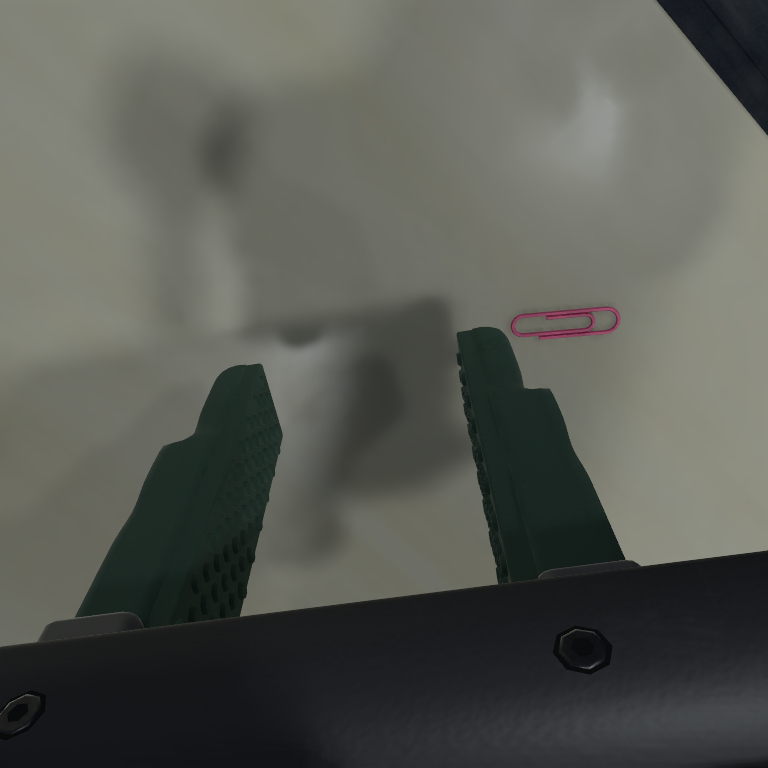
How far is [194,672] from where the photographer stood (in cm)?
6.2

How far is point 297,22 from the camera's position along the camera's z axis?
0.16 metres

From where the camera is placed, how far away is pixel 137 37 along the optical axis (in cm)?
16.0

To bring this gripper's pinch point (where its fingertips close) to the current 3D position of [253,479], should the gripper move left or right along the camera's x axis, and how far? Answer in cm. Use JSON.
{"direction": "left", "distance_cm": 2.1}

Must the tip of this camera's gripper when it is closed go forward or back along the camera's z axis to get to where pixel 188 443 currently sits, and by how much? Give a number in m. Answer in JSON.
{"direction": "back", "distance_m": 0.030}

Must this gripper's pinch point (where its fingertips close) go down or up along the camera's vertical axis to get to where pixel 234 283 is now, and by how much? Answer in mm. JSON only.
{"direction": "up", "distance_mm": 27}

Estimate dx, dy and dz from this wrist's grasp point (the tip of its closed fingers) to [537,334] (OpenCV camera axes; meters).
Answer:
(0.045, -0.014, 0.029)

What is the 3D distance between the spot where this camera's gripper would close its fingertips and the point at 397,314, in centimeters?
3.6

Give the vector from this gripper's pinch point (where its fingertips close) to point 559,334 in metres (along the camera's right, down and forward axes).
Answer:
(0.051, -0.014, 0.029)

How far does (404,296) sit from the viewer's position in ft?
0.59

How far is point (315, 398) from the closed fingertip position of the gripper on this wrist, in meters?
0.04

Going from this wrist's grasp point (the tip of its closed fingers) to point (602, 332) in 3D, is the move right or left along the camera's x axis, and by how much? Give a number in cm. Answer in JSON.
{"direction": "right", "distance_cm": 6.3}

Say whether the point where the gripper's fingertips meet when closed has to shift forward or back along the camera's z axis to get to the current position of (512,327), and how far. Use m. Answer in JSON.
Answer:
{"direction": "forward", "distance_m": 0.029}

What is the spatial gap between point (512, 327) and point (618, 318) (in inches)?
1.10

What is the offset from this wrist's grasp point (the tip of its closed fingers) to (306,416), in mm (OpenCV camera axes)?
(-18, 9, 41)

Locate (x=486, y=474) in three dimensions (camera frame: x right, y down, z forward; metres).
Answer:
(0.016, 0.014, 0.104)

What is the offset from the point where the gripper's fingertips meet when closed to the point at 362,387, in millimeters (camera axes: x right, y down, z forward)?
(-2, 1, 37)

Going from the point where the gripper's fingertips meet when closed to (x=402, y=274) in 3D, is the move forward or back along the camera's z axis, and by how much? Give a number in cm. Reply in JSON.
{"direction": "forward", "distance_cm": 2.6}
